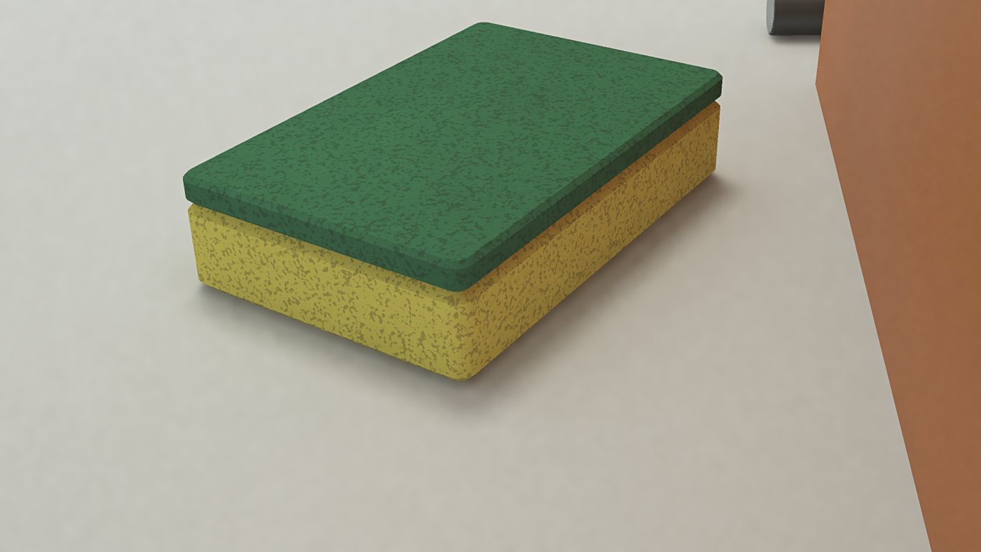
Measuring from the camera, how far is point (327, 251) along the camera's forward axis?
22.9 cm

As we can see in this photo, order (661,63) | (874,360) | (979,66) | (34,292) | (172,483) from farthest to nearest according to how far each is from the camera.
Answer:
(661,63)
(34,292)
(874,360)
(172,483)
(979,66)

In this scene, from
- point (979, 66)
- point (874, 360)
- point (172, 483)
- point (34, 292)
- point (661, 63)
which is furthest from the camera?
point (661, 63)

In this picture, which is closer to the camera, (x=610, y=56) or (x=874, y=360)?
(x=874, y=360)

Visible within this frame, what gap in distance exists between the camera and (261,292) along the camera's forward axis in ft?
0.797

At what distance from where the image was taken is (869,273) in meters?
0.247

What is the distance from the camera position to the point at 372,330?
0.752ft

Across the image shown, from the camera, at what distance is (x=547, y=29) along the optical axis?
381 mm

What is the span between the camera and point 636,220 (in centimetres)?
26.3

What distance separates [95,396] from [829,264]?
0.473 ft

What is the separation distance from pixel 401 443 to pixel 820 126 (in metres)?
0.158

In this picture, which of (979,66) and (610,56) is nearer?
(979,66)

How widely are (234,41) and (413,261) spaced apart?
186 mm

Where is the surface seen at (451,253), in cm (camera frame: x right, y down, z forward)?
(-0.7, -0.4, 21.4)

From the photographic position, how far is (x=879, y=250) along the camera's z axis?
237 mm

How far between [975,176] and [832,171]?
12.5 centimetres

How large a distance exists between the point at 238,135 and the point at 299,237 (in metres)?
0.098

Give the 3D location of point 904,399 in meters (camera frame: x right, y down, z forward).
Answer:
(0.068, 0.020, 0.210)

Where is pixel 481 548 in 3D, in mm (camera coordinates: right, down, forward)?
(-1, 40, 188)

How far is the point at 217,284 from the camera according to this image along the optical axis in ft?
0.819

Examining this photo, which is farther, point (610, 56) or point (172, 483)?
point (610, 56)

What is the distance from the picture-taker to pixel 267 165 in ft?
0.802

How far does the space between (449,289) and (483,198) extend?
0.024m
